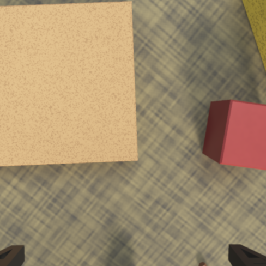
<question>Judging from the image, how far is the box at x=57, y=84 from the block at x=246, y=134? No need to be exact. Reply in plain English.</question>
<answer>Around 13 centimetres.</answer>
<question>Estimate the distance from the camera to the box at x=57, y=84. No need to be exact. Reply in plain English.</question>
<answer>17 centimetres, roughly.</answer>
<question>Tell me the distance from the camera to the block at x=246, y=134. No need to be exact. Reply in plain English.</question>
<answer>The block at x=246, y=134 sits about 16 centimetres away.</answer>
<question>What distance separates pixel x=49, y=8 from the camera? No need to be exact. Reply in plain English.</question>
<answer>Roughly 16 centimetres from the viewpoint.</answer>
<question>How far is pixel x=97, y=78 from where the picture was taken? No need to be exact. Reply in plain English.</question>
<answer>17 centimetres from the camera.</answer>
<question>Is pixel x=84, y=173 in excess of 48 centimetres from the lens?</question>
<answer>No</answer>
